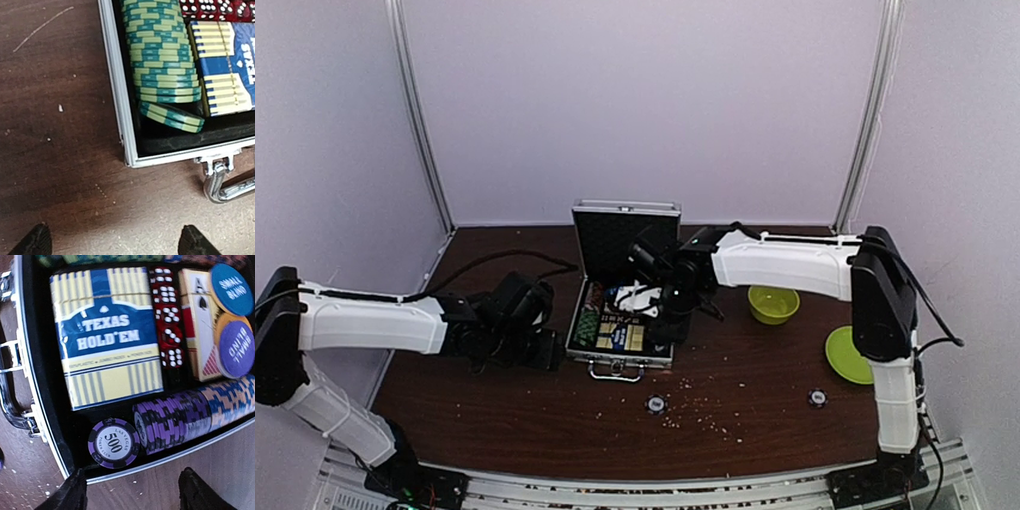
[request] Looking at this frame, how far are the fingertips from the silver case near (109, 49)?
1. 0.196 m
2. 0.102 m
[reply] 2. 0.102 m
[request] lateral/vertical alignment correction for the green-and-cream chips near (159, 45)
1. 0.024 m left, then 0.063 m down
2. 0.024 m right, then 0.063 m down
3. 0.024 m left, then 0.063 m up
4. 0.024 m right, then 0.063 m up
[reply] 4. 0.024 m right, then 0.063 m up
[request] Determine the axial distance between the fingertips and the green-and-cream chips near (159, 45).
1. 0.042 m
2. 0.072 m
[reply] 2. 0.072 m
